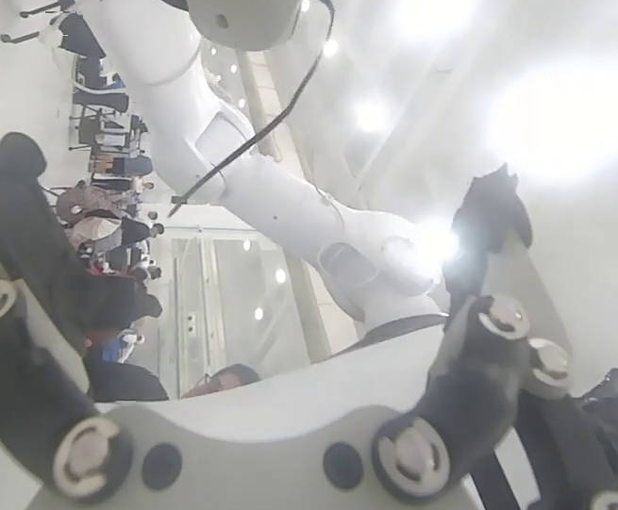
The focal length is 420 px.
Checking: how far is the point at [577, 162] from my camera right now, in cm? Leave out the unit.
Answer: 391.1
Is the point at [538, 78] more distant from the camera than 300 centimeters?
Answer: yes
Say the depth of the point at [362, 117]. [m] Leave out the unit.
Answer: 6.029
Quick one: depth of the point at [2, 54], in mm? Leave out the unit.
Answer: 2185
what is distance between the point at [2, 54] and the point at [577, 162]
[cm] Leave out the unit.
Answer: 458.5
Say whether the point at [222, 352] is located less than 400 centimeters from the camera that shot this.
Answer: no
